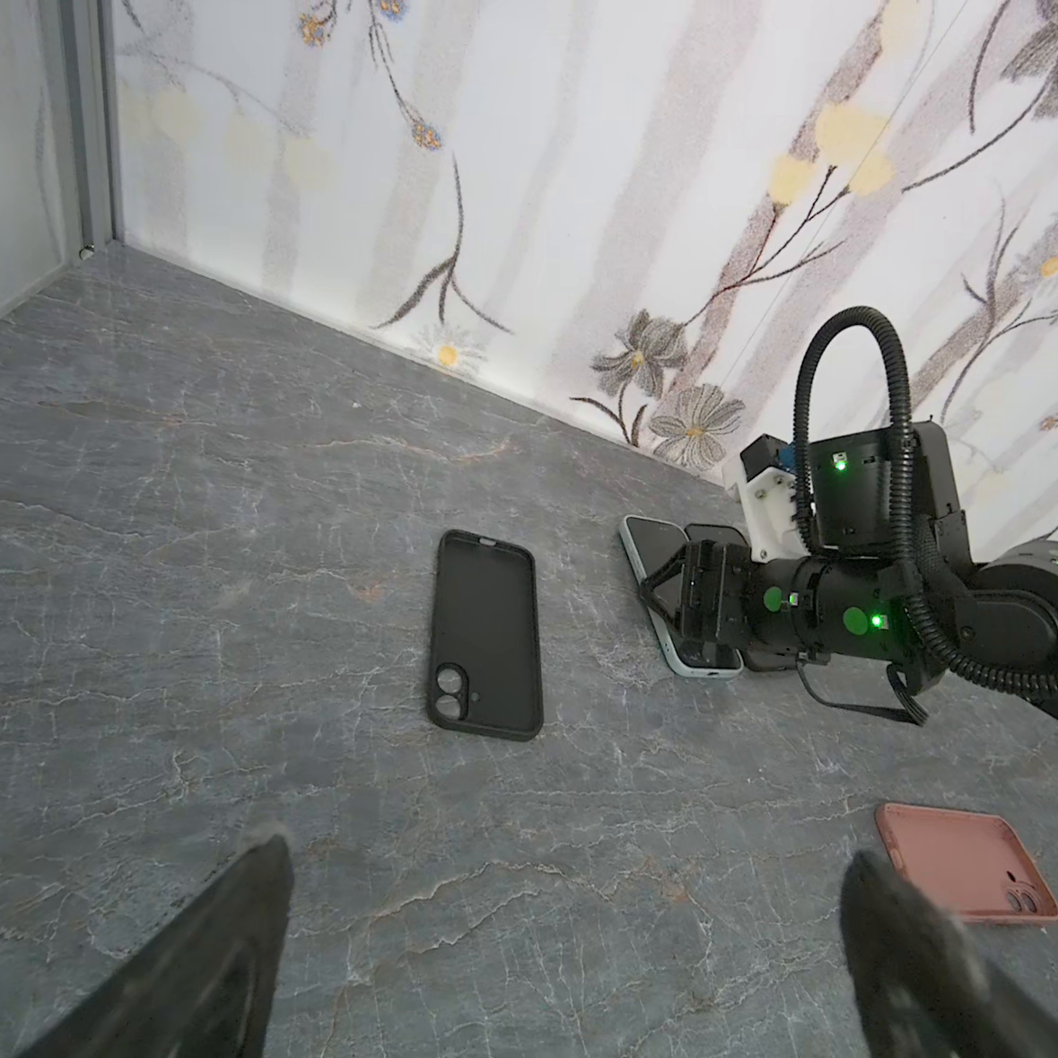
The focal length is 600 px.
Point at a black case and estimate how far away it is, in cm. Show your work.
Position in the image: (484, 592)
Edge pixels: (432, 635), (537, 635)
Span in the image = 537 − 432 = 105 px
Actual span ≈ 7.4 cm
Distance from the camera = focal length × actual span / span in the image = 600 × 7.4 / 105 = 42.3 cm
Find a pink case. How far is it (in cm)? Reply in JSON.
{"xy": [962, 858], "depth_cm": 46.6}
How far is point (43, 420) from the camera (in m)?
0.38
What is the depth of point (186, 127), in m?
0.50
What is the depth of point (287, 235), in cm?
55.1
